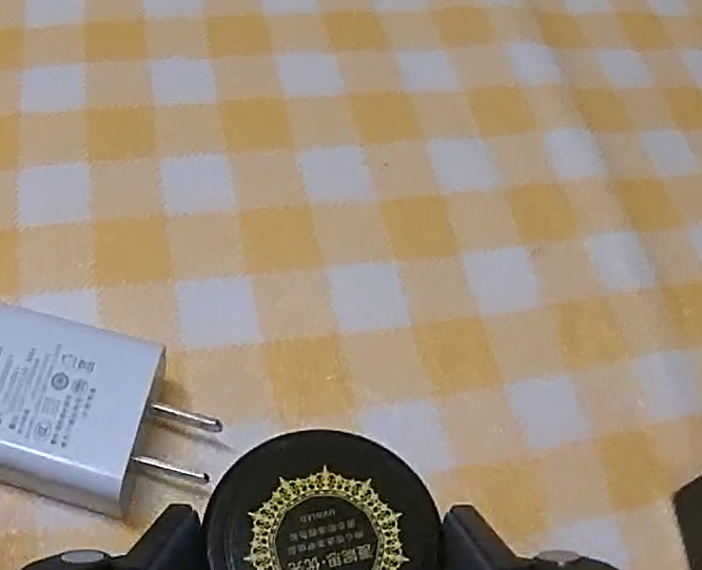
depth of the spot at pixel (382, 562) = 0.142 metres.
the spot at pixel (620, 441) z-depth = 0.193 metres.
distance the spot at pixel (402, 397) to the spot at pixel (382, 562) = 0.055 metres.
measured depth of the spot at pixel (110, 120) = 0.215 metres.
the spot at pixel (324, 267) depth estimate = 0.205 metres.
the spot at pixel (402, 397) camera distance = 0.191 metres.
